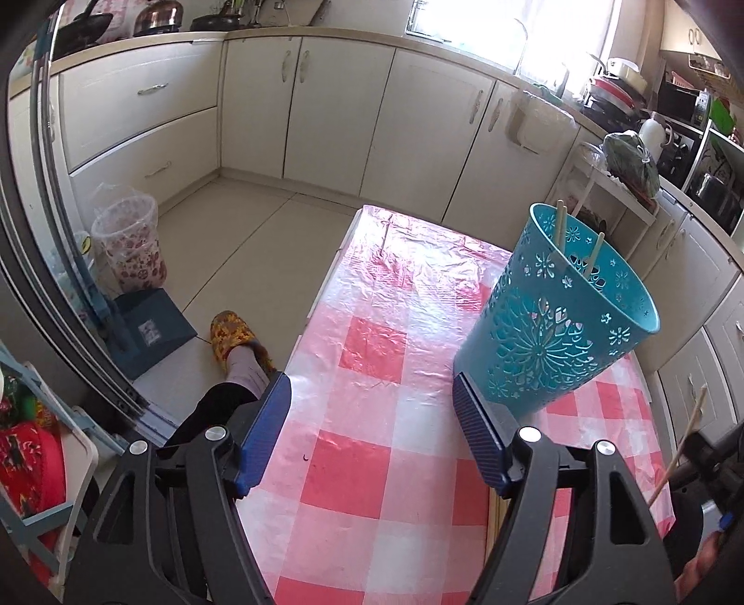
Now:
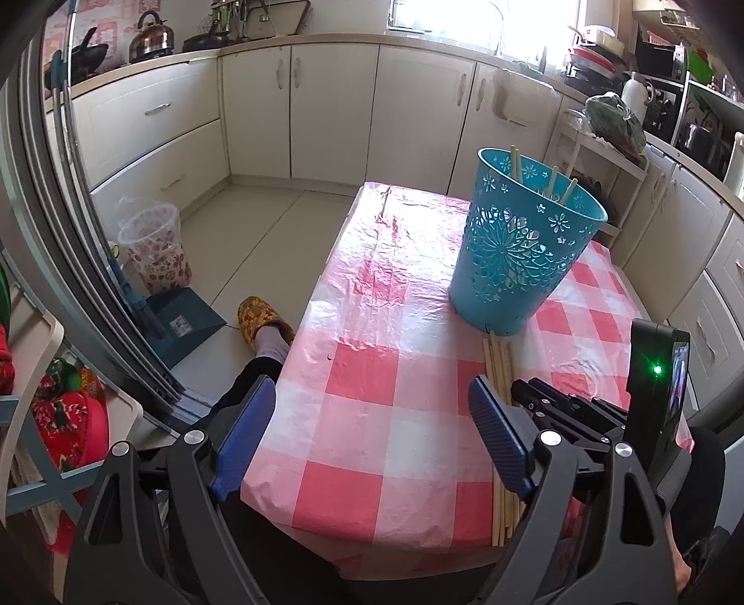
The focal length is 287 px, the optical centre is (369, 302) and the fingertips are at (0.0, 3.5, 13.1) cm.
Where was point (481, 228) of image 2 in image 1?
[517, 319]
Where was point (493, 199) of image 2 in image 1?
[544, 290]
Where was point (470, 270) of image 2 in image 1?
[489, 359]
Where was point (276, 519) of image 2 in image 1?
out of view
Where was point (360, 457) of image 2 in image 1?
[338, 573]
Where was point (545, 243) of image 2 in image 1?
[594, 354]
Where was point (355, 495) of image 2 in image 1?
out of view
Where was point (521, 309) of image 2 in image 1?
[538, 403]
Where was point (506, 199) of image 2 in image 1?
[564, 296]
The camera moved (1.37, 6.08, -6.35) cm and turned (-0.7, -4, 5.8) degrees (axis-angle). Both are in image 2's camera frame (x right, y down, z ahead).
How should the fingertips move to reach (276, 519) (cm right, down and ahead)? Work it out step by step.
Same point in image 1: out of view, so can't triangulate
Depth ≈ 14.6 cm
Right of the camera ≈ -6.3 cm
Down from the camera ≈ 14.8 cm
Offset = (right, down, depth) − fingertips = (-6.3, 14.8, 14.6) − (0.0, 3.5, 13.1) = (-6.3, 11.3, 1.5) cm
Between the fingers? no
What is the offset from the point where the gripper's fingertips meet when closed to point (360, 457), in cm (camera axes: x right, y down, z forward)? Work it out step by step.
Same point in image 1: (338, 573)
Lens distortion: too large to triangulate
Depth ≈ 18.5 cm
Right of the camera ≈ -0.7 cm
Down from the camera ≈ 11.1 cm
Offset = (right, down, depth) − fingertips = (-0.7, 11.1, 18.5) − (0.0, 3.5, 13.1) = (-0.7, 7.6, 5.4) cm
Between the fingers? no
